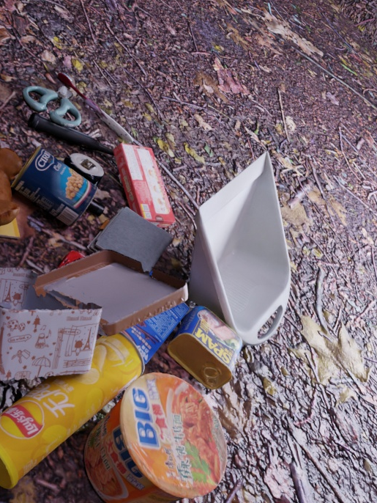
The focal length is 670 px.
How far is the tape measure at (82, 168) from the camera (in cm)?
109.5
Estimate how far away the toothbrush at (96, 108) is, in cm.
125.7
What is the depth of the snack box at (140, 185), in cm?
117.0
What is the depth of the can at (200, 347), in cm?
101.3
